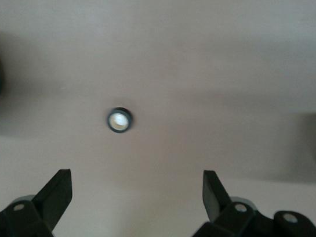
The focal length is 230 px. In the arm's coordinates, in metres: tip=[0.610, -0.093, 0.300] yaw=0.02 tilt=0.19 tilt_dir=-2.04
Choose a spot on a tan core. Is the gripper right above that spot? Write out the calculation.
Tan core: pixel (119, 120)
Spot straight below the gripper: (159, 92)
Offset right in the picture ≈ -0.086 m
Offset up in the picture ≈ -0.060 m
Picture right, in the arm's axes = (cos(yaw), sin(yaw)) = (cos(0.02), sin(0.02)) = (1.000, 0.020)
Picture up, in the arm's axes = (-sin(yaw), cos(yaw)) = (-0.020, 1.000)
Move = offset right × picture right + offset up × picture up = -0.086 × (1.000, 0.020) + (-0.060) × (-0.020, 1.000) = (-0.085, -0.062) m
Goal = tip + move = (0.610, -0.093) + (-0.085, -0.062) = (0.525, -0.155) m
Length of the move = √((-0.085)² + (-0.062)²) = 0.105 m
Lined up (within 0.02 m)? 0.105 ≥ 0.02, so no
